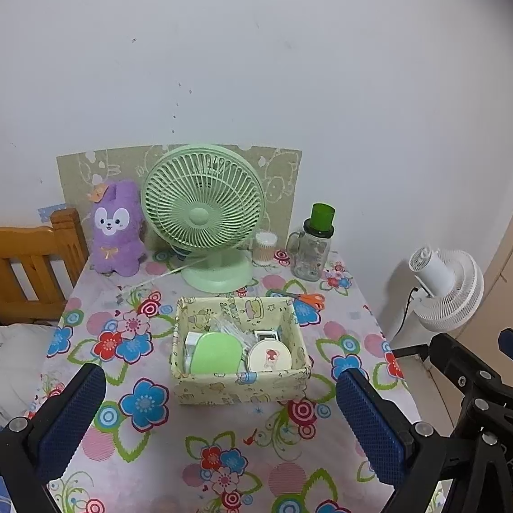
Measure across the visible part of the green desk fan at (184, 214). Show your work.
Physical span ≈ 21.3 cm
Edge pixels: (142, 207), (257, 227)
Span in the image = √((257 − 142)² + (227 − 207)²) = 117 px
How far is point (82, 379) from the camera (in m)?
0.095
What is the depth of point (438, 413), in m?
1.026
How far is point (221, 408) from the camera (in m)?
0.420
